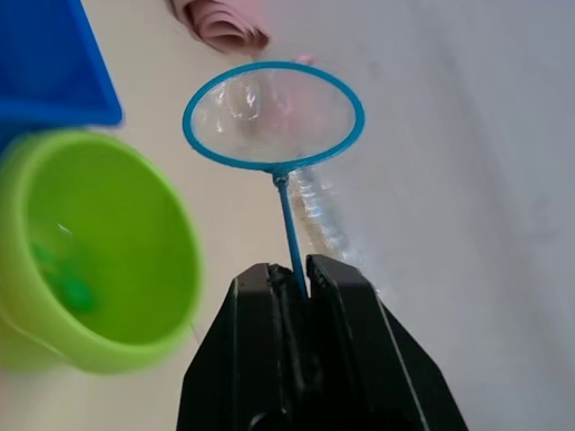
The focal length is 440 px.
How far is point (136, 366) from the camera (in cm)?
18.6
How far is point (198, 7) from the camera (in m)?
0.55
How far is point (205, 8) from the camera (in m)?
0.54
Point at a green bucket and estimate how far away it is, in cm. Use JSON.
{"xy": [77, 252], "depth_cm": 25.2}
